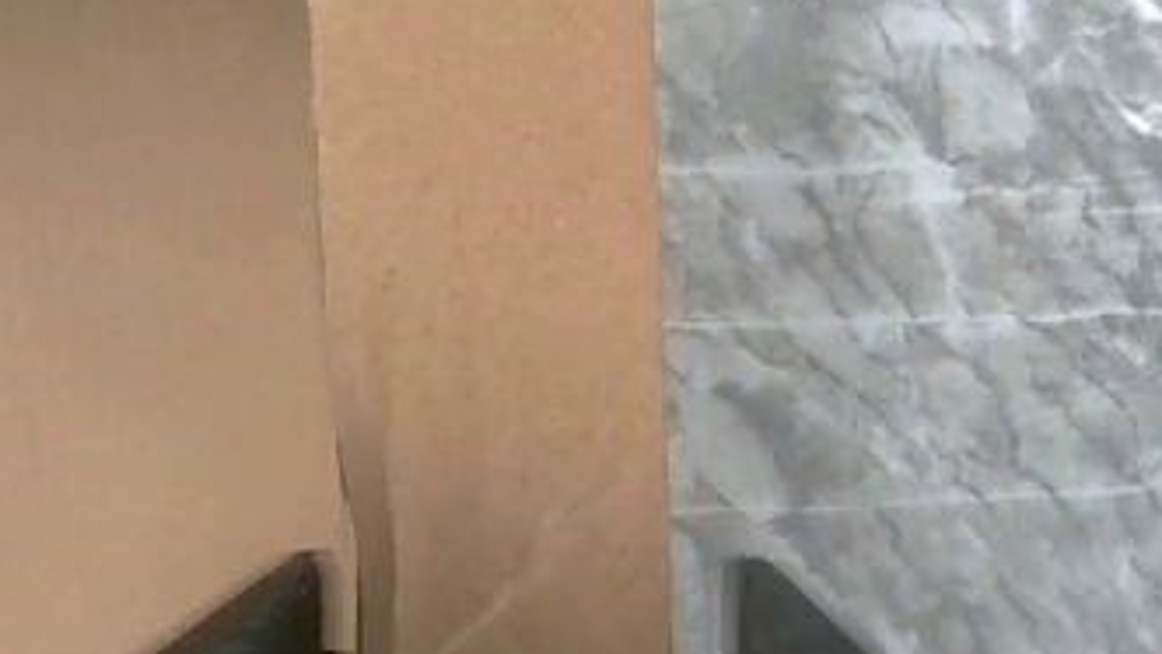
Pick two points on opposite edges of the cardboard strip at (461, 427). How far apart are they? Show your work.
Real size ≈ 2.7 cm
Edges: (344, 431), (659, 421)
Size in the image = √((659 - 344)² + (431 - 421)²) = 315 px
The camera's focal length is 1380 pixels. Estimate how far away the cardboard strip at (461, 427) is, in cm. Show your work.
Depth = focal length · real size / size in the image = 1380 · 2.7 / 315 = 11.8 cm
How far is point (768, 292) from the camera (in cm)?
25.7
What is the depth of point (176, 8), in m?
0.244
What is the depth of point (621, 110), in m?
0.116
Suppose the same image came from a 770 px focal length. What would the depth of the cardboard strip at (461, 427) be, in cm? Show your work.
Depth = focal length · real size / size in the image = 770 · 2.7 / 315 = 6.6 cm
